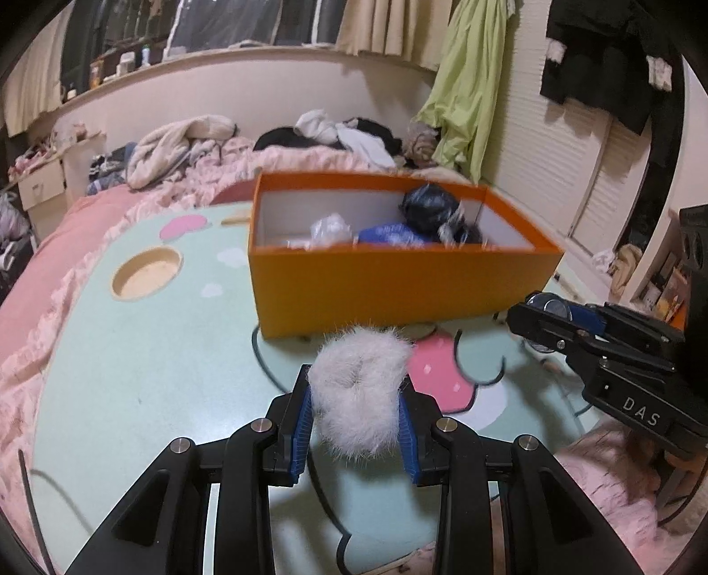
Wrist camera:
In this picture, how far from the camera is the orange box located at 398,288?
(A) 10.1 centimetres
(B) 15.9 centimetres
B

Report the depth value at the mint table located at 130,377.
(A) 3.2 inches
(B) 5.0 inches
B

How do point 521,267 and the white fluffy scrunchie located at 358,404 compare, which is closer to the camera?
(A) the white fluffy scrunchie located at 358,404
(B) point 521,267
A

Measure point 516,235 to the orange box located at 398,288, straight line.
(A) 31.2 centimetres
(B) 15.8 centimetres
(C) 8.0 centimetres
B

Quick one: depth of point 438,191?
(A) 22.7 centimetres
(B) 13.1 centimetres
A

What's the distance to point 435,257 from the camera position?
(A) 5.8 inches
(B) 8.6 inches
A

